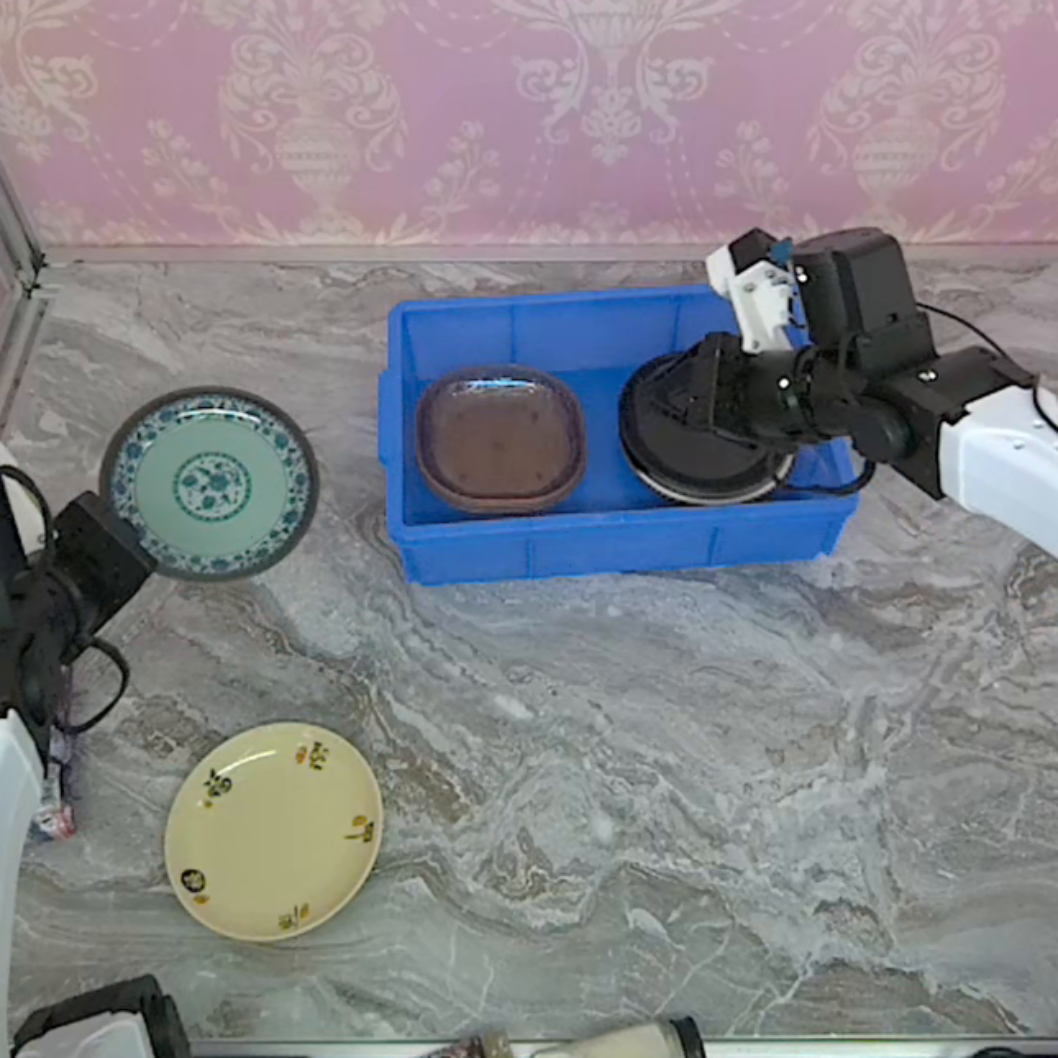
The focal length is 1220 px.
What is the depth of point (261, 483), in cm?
89.5
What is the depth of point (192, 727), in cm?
92.5
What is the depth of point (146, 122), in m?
1.156
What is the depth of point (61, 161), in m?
1.186
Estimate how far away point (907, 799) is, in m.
0.884
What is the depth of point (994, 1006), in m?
0.802
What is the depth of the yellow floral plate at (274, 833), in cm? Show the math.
Opposite edges: (164, 833), (383, 833)
Real span ≈ 15.4 cm
Apparent span = 383 - 164 = 219 px
Distance from the camera = focal length * real span / apparent span = 1220 * 15.4 / 219 = 85.8 cm
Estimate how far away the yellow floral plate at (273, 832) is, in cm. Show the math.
Opposite edges: (273, 720), (273, 945)
Real span ≈ 15.3 cm
Apparent span = 945 - 720 = 225 px
Distance from the camera = focal length * real span / apparent span = 1220 * 15.3 / 225 = 83.0 cm
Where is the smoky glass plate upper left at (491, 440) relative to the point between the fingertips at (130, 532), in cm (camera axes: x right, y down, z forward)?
24.1, -5.1, 21.5
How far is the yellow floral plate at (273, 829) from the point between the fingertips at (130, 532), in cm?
23.6
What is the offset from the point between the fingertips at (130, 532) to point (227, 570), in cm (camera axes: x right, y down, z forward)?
6.5, 2.7, 0.6
